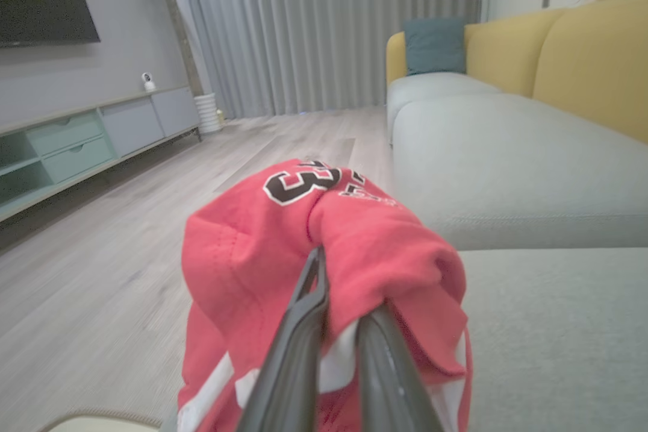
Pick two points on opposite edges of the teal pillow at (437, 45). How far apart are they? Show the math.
Real size ≈ 43.3 cm
Edges: (406, 47), (463, 44)
Size in the image = √((463 - 406)² + (47 - 44)²) = 57 px
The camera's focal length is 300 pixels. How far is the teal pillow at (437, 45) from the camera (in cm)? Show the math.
Depth = focal length × real size / size in the image = 300 × 43.3 / 57 = 227.9 cm
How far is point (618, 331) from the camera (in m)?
0.22
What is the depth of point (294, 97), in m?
3.48
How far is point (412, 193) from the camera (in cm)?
63.8
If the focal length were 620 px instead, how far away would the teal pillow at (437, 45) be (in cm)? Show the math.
Depth = focal length × real size / size in the image = 620 × 43.3 / 57 = 471.0 cm
